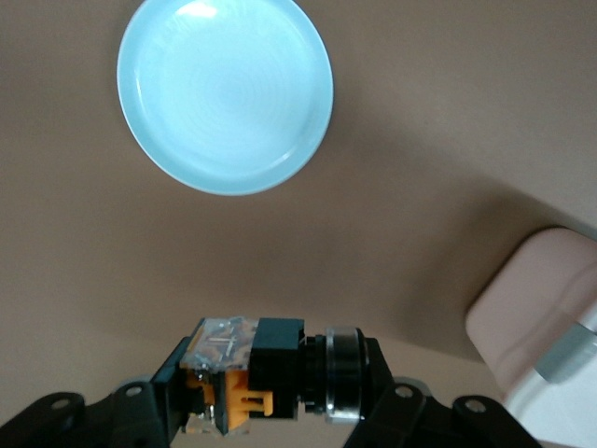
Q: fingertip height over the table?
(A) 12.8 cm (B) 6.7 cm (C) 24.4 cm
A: C
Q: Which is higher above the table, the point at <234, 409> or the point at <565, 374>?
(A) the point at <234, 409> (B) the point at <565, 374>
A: A
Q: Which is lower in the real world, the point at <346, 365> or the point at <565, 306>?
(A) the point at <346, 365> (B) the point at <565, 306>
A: B
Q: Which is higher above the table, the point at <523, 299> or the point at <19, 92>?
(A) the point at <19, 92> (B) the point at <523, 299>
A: B
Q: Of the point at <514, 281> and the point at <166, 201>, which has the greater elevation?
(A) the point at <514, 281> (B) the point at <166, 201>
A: A
